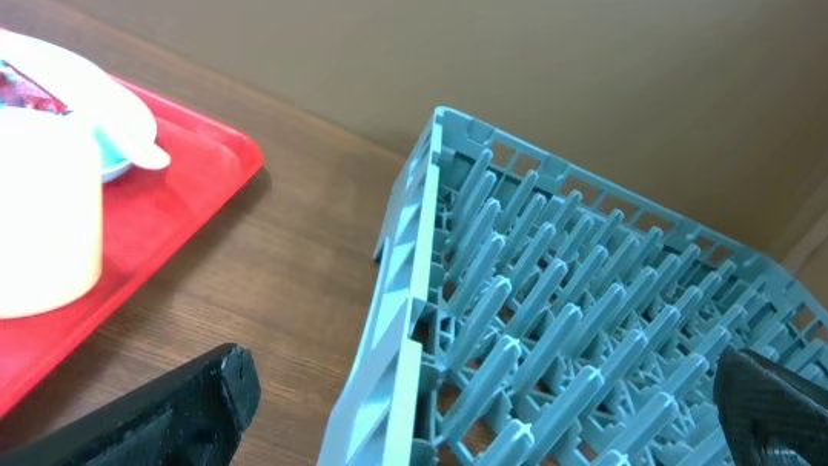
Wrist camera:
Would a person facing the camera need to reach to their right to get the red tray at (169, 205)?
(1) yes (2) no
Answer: 1
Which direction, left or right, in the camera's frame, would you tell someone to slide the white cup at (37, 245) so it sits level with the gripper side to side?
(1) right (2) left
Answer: 1
